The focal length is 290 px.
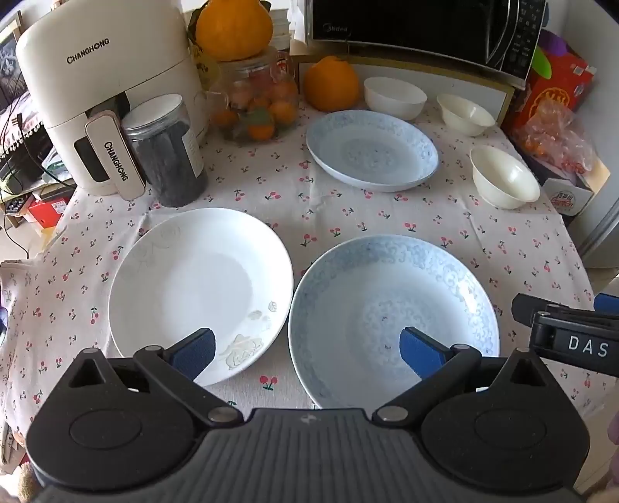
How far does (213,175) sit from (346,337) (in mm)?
251

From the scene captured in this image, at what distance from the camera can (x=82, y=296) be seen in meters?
0.243

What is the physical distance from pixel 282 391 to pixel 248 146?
30.6cm

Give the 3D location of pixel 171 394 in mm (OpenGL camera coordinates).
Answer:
(-36, -35, -65)

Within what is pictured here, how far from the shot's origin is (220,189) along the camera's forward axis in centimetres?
32.1

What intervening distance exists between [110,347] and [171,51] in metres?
0.323

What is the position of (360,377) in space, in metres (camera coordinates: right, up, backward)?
(0.040, -0.086, -0.201)

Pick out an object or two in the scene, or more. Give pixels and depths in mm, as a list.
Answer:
- dark jar (170, 151): 251 mm
- white appliance (104, 77): 199 mm
- white plate (193, 293): 243 mm
- blue-patterned plate (391, 313): 229 mm

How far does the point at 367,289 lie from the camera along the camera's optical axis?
0.792 feet

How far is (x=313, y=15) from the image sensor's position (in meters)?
0.317

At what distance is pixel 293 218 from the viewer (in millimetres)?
292

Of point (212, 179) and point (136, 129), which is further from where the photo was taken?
point (212, 179)

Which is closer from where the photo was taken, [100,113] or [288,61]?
[100,113]

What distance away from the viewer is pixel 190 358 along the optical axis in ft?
0.351

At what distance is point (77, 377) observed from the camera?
0.061m

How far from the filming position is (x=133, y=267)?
0.240 meters

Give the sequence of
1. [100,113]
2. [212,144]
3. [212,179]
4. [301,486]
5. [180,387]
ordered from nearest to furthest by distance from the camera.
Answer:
[301,486]
[180,387]
[100,113]
[212,179]
[212,144]

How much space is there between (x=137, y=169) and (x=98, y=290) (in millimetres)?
137
